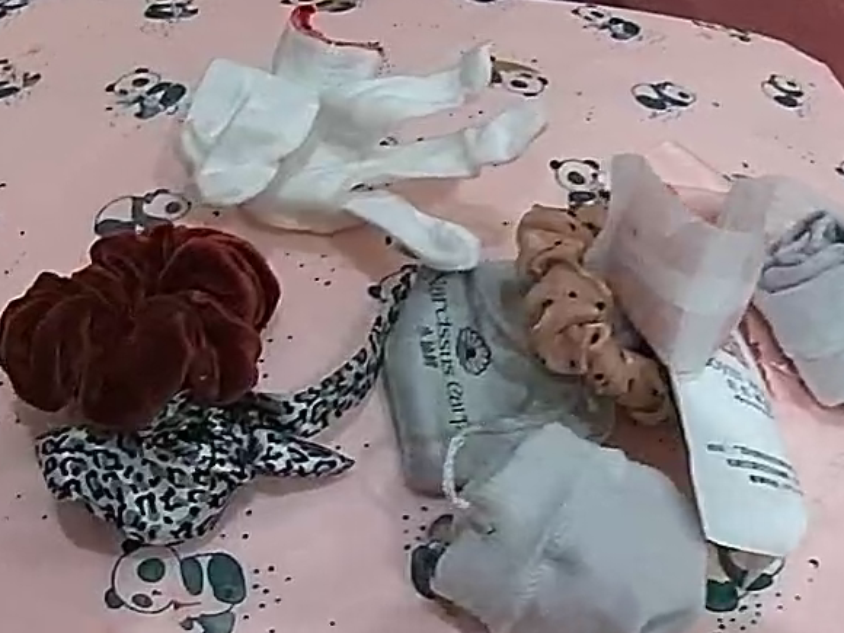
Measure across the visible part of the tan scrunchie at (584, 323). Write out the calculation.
Real size ~ 6.0 cm
Edges: (540, 205), (614, 409)
Size in the image = sqrt((614 - 540)**2 + (409 - 205)**2) = 217 px
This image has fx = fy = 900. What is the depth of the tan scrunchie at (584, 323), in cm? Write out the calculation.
Depth = focal length * real size / size in the image = 900 * 6.0 / 217 = 24.9 cm
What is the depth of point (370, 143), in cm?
25.6
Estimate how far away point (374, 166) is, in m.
0.259
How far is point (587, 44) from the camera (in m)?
0.389
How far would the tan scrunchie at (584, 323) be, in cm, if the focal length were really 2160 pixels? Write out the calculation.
Depth = focal length * real size / size in the image = 2160 * 6.0 / 217 = 59.7 cm
